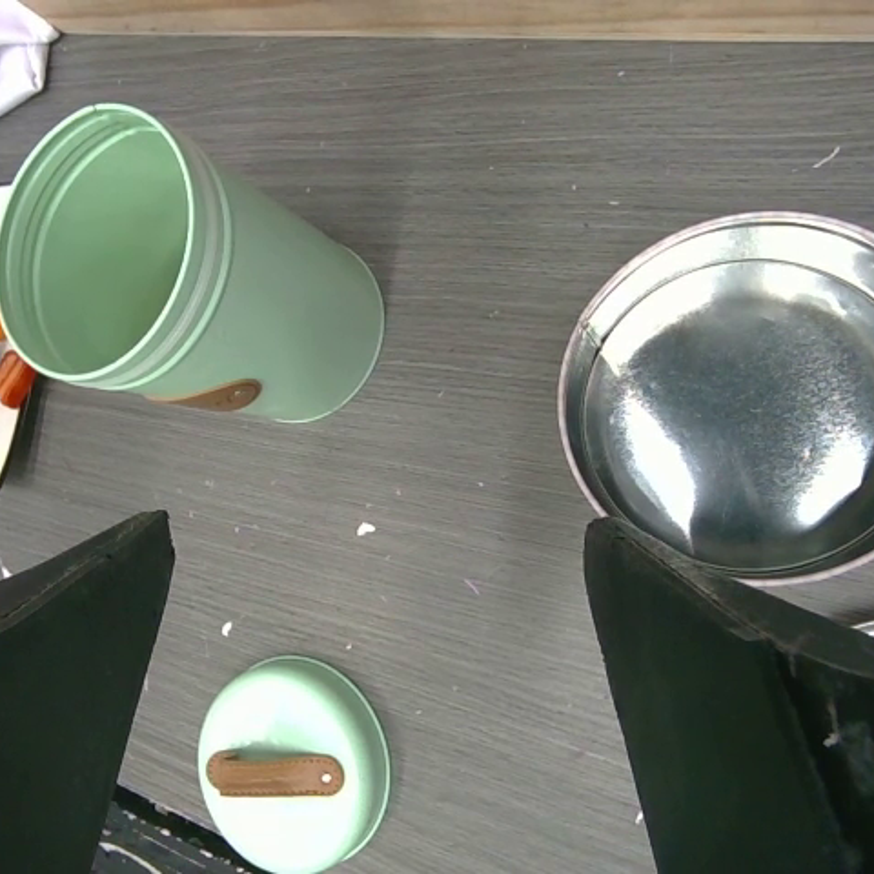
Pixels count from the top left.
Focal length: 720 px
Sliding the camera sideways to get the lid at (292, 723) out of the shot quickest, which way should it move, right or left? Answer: right
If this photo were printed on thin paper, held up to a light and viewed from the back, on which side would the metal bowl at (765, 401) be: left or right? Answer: left
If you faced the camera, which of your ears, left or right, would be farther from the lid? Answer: left
